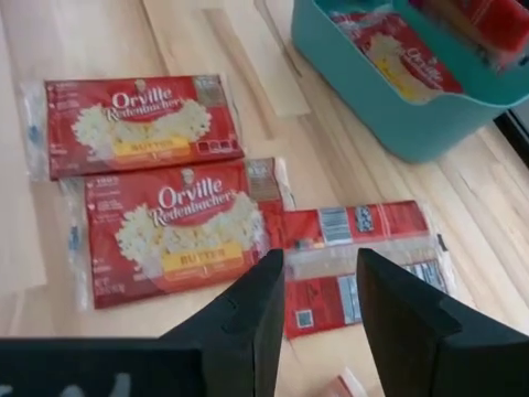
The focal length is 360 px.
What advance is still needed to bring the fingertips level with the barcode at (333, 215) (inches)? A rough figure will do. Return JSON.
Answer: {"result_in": 8}
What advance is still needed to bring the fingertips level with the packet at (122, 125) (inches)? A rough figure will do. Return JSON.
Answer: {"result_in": 9}
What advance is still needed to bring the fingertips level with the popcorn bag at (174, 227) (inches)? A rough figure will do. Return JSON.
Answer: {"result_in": 7}
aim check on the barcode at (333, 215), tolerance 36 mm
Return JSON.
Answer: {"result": false}
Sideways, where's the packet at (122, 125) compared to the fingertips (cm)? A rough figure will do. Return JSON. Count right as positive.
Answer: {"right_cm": -16}
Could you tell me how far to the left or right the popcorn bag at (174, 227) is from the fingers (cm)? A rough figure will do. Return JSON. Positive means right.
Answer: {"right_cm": -10}
